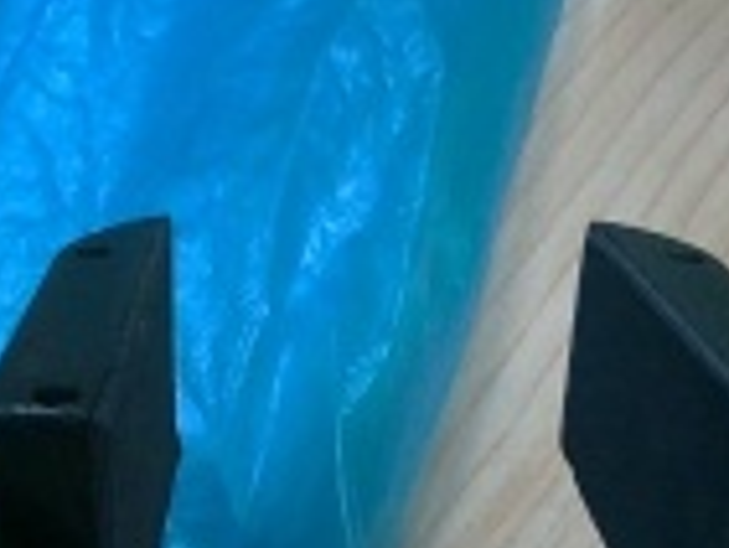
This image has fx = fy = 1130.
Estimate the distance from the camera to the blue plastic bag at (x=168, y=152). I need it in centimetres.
Looking through the camera, the blue plastic bag at (x=168, y=152) is about 15.4 cm away.
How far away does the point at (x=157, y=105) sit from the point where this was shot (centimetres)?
Measured from the camera, the point at (x=157, y=105) is 15.7 cm away.
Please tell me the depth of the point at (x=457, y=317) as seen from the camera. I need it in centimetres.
The camera sees the point at (x=457, y=317) at a depth of 15.4 cm.
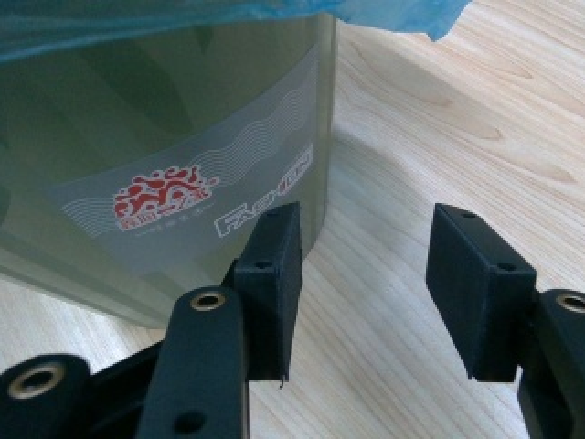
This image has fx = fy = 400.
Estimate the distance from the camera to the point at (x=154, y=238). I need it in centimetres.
Looking through the camera, the point at (x=154, y=238) is about 13.8 cm away.
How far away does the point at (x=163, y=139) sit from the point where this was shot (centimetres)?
Measured from the camera, the point at (x=163, y=139) is 10.9 cm away.
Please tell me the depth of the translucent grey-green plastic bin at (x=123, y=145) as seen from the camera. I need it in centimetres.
The camera sees the translucent grey-green plastic bin at (x=123, y=145) at a depth of 10.4 cm.
